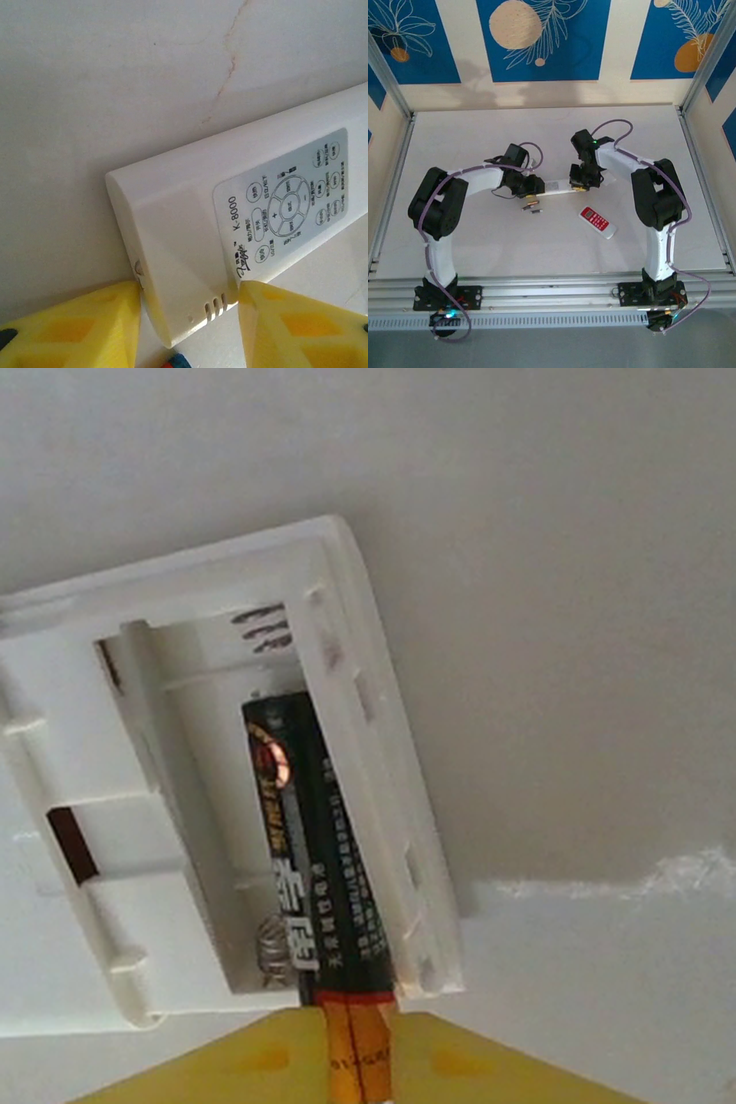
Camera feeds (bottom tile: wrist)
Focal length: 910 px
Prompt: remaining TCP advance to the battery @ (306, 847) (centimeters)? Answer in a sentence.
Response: Along where the gripper points, the separation between its tips and the battery @ (306, 847) is 0.7 centimeters.

